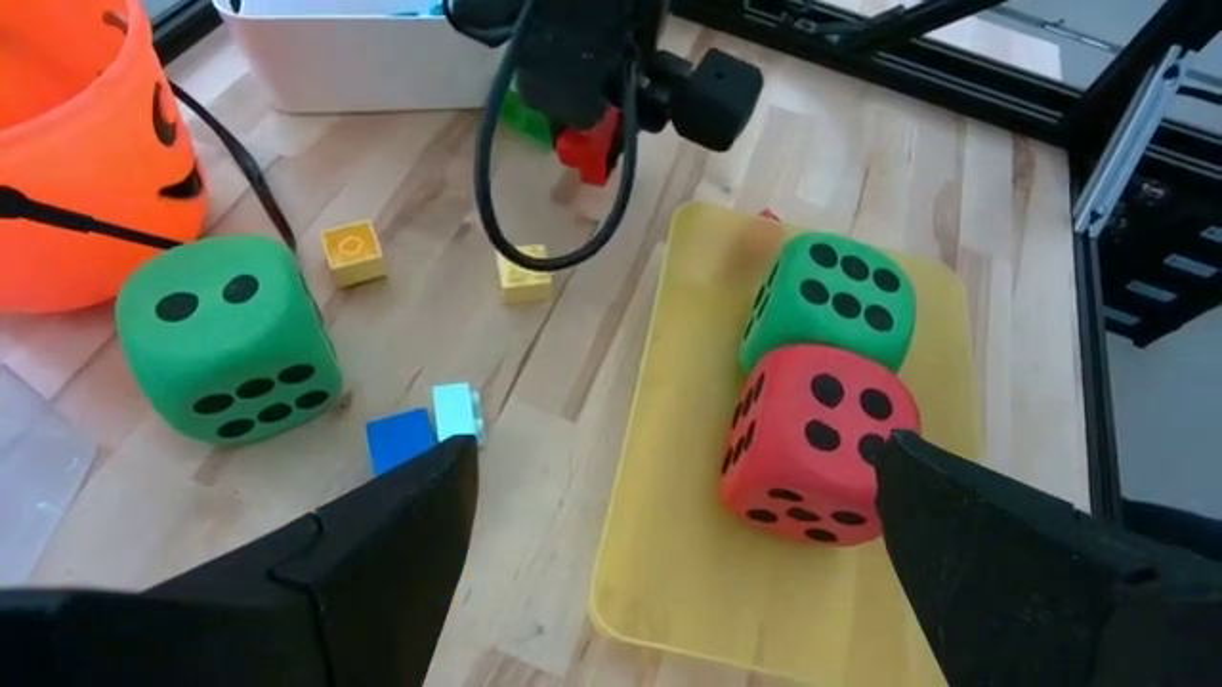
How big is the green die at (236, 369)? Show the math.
Actual size ≈ 10.4 cm
Edges: (187, 246), (264, 437)
Apparent size = sqrt((264 - 187)^2 + (437 - 246)^2) = 206 px
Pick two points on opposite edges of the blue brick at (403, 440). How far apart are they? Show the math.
Actual size ≈ 3.2 cm
Edges: (369, 450), (431, 433)
Apparent size = sqrt((431 - 369)^2 + (450 - 433)^2) = 64 px
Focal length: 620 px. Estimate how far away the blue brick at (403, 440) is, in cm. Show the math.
Distance from the camera = focal length * actual size / apparent size = 620 * 3.2 / 64 = 31.0 cm
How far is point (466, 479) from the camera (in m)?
0.100
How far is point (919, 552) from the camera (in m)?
0.090
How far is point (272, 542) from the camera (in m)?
0.067
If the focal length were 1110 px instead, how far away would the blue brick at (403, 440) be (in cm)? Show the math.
Distance from the camera = focal length * actual size / apparent size = 1110 * 3.2 / 64 = 55.5 cm
